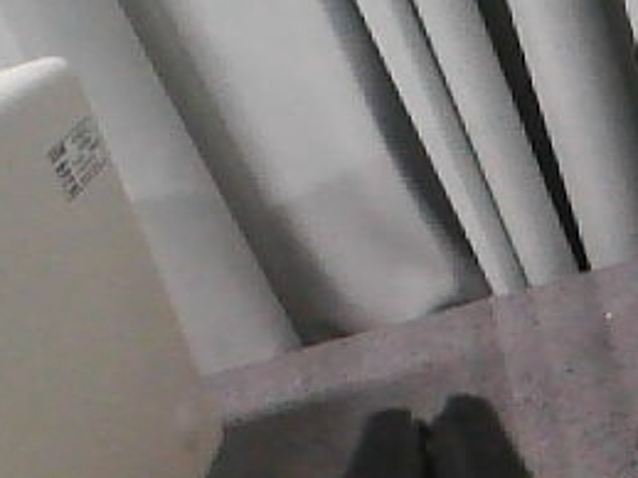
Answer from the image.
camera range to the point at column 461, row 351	23.9 in
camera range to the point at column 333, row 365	25.4 in
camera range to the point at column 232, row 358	27.5 in
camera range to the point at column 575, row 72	24.6 in
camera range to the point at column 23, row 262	15.7 in
